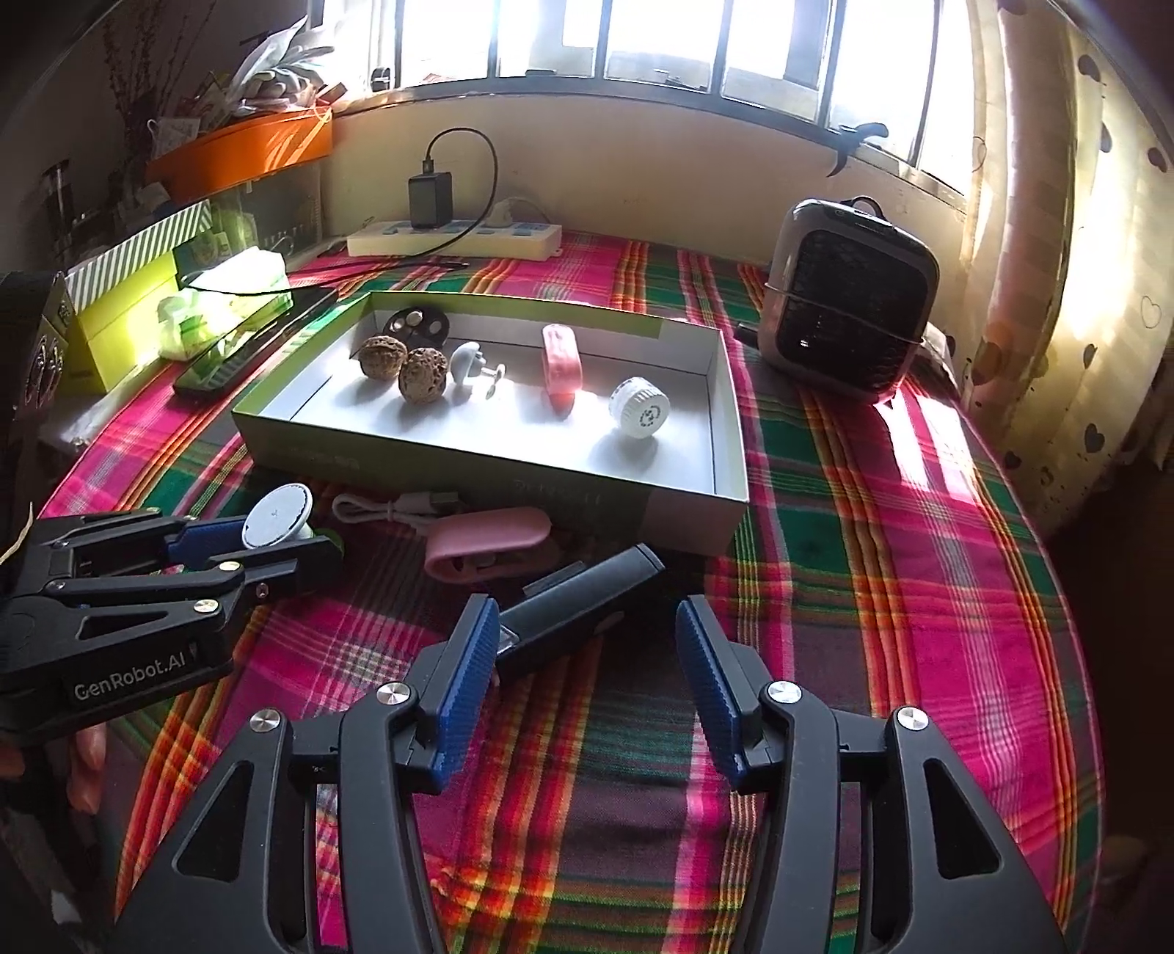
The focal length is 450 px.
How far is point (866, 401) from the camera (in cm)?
28.0
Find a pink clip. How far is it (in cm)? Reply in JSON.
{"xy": [486, 544], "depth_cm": 15.4}
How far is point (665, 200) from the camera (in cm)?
47.2
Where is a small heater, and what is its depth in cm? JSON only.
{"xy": [853, 282], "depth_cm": 23.0}
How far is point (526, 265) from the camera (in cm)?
41.2
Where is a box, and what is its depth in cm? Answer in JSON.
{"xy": [323, 409], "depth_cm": 22.9}
